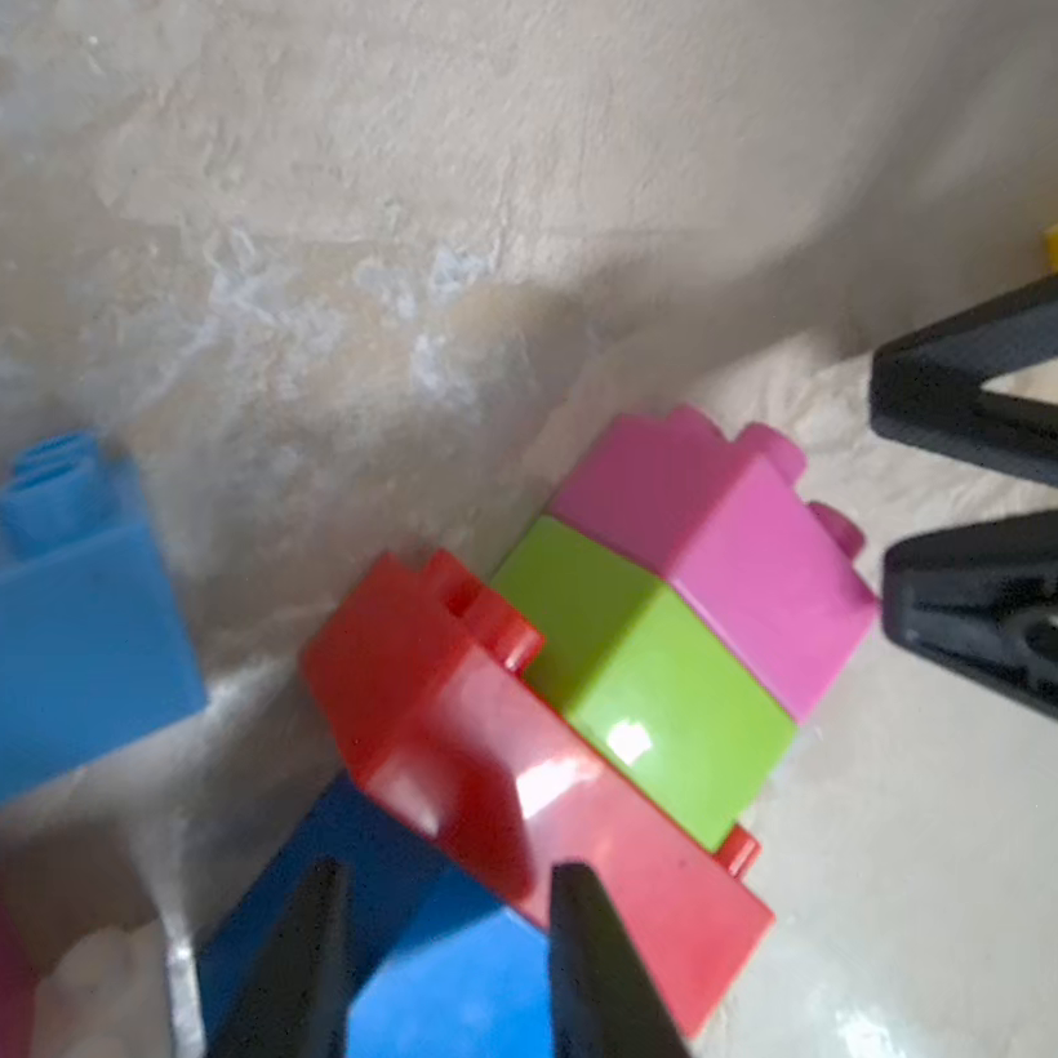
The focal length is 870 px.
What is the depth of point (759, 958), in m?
0.15
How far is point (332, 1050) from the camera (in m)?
0.08
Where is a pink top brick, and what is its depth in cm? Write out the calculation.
Position in the image: (685, 494)
Opposite edges: (610, 426), (861, 638)
Apparent size = sqrt((861 - 610)^2 + (638 - 426)^2) = 329 px
Physical size ≈ 4.2 cm
Depth = focal length * physical size / apparent size = 870 * 4.2 / 329 = 11.1 cm
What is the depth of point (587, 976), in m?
0.08
